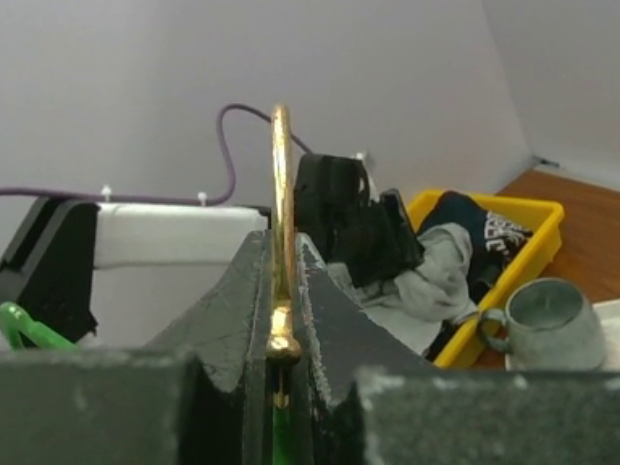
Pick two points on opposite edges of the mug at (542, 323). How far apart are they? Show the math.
Real span ~ 13.1 cm
Edge pixels: (478, 323), (599, 323)
Span in pixels = 599 - 478 = 121 px
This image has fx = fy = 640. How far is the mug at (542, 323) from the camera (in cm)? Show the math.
Depth = focal length * real span / span in pixels = 640 * 13.1 / 121 = 69.3 cm
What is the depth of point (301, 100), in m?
0.91
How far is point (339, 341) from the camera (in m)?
0.08
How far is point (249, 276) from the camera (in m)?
0.11
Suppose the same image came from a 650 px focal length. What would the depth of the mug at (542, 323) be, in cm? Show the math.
Depth = focal length * real span / span in pixels = 650 * 13.1 / 121 = 70.4 cm
